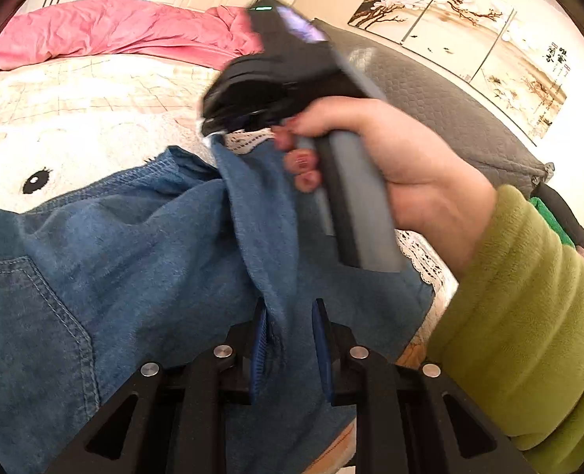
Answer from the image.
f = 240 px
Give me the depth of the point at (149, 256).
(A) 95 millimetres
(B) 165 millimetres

A

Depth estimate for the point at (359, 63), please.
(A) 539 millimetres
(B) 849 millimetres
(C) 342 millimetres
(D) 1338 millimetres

D

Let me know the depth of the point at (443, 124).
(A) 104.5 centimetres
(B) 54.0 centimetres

A

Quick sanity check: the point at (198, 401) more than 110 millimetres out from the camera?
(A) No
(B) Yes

A

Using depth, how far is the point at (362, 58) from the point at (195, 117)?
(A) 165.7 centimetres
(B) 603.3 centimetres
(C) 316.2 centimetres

A

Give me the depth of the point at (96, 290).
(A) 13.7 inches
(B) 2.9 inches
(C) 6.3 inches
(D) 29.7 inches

B

